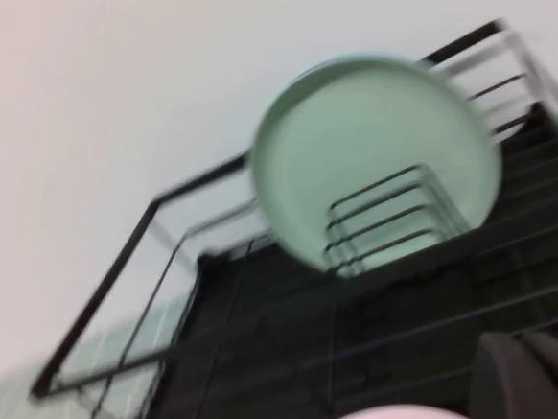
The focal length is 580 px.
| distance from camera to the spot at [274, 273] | 63.7 cm |
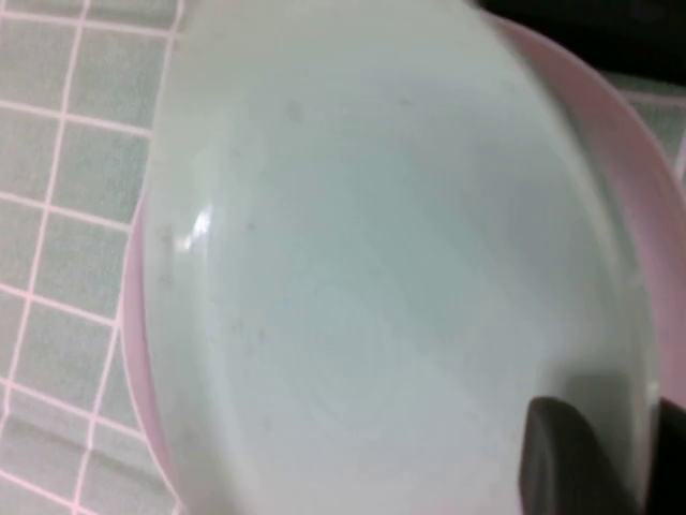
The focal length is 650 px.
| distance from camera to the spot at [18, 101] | 32.9 cm |
